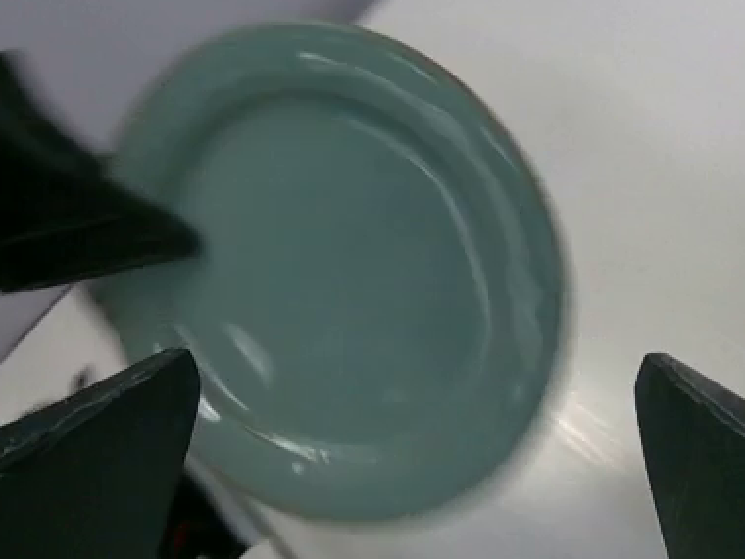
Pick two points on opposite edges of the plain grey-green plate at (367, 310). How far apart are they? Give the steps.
Actual size ≈ 20.7 cm
Edge pixels: (188, 54), (479, 482)
Size in the image = sqrt((479 - 188)^2 + (482 - 54)^2) = 518 px
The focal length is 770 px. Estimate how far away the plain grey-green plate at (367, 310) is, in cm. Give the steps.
Depth = focal length * actual size / size in the image = 770 * 20.7 / 518 = 30.8 cm
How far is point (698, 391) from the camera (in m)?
0.117
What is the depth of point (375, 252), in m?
0.310
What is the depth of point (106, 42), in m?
0.734
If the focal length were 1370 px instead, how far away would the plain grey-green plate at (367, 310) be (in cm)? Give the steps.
Depth = focal length * actual size / size in the image = 1370 * 20.7 / 518 = 54.7 cm
